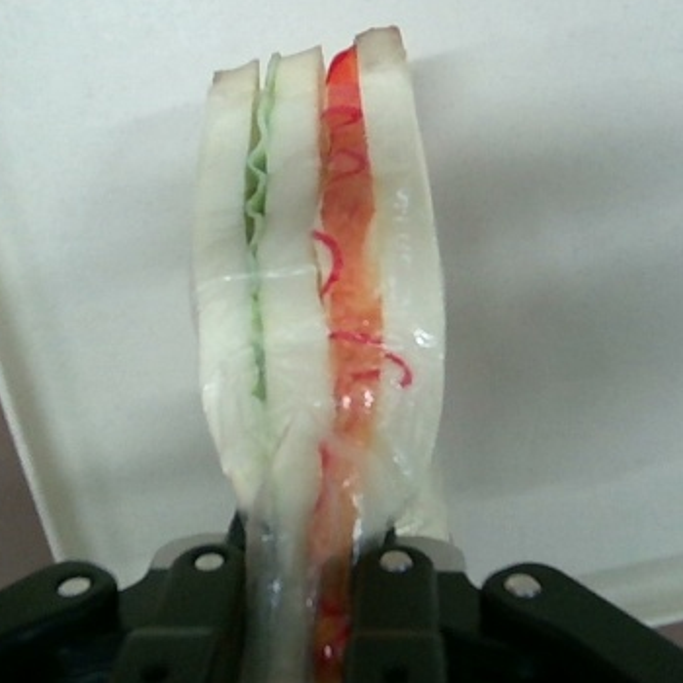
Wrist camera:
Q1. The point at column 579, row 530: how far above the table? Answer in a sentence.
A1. Its height is 0.000 m.

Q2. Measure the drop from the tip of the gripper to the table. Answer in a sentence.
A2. The drop is 0.091 m.

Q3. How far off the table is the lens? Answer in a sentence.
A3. The camera is at 0.238 m.

